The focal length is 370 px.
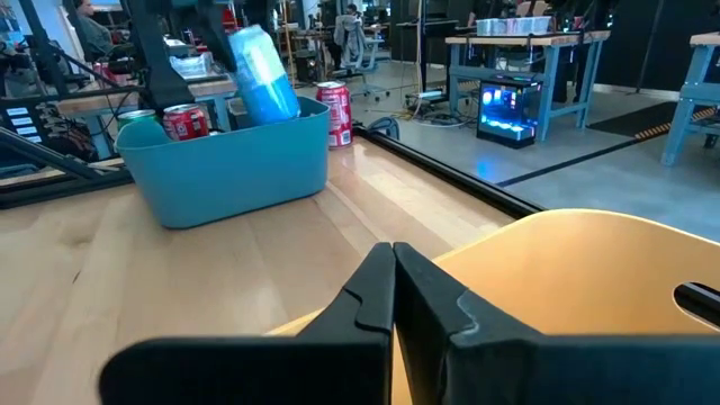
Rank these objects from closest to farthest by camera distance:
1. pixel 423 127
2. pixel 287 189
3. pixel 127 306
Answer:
pixel 127 306 < pixel 287 189 < pixel 423 127

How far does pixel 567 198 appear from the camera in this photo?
2.42 meters

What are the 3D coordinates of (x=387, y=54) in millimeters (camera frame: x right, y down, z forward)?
(443, -2304, 5628)

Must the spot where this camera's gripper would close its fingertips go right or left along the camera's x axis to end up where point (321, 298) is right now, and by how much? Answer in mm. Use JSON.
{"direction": "left", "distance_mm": 46}

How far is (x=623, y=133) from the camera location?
3.52m

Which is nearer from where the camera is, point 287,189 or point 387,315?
point 387,315

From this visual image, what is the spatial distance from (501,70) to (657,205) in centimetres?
210.7

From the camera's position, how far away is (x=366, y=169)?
62.2cm

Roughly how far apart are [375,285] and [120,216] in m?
0.57

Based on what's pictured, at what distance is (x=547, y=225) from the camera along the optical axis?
20.6 centimetres

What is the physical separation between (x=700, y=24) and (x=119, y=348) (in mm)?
5678

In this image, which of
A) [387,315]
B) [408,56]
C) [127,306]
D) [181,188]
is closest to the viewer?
[387,315]

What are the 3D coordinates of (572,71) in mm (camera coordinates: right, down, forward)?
(2379, -1471, 4027)

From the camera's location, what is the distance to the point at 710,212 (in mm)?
2151

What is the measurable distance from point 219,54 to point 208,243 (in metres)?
0.23

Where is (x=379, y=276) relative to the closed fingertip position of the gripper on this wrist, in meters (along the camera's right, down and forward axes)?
(-0.006, -0.002, -0.027)

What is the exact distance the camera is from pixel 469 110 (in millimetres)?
4691

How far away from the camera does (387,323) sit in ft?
0.21

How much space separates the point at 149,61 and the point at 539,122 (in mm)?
3673

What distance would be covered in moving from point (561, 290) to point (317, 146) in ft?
1.19

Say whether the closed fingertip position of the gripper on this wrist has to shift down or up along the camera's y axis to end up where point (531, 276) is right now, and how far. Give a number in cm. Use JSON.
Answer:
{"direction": "down", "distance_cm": 2.4}

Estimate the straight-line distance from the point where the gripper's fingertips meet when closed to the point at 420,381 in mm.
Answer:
37

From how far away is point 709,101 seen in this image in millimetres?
2610

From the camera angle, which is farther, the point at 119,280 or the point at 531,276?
the point at 119,280

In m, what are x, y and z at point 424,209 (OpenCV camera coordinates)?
(0.086, 0.009, 0.480)

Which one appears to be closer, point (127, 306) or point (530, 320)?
point (530, 320)

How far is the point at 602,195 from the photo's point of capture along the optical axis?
2.44 metres
